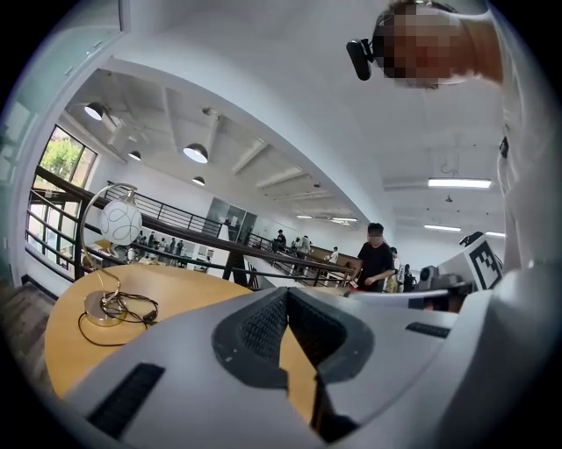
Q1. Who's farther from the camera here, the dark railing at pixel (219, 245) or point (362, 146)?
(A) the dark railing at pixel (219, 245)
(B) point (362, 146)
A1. (B) point (362, 146)

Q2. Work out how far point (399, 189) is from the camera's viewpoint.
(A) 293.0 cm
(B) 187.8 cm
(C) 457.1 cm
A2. (A) 293.0 cm

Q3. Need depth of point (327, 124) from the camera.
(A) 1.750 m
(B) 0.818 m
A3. (A) 1.750 m

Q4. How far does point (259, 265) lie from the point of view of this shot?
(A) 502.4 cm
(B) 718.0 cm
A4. (A) 502.4 cm

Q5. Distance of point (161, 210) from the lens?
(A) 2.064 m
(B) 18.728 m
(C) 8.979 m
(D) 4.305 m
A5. (D) 4.305 m

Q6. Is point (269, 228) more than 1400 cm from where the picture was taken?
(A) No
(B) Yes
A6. (A) No

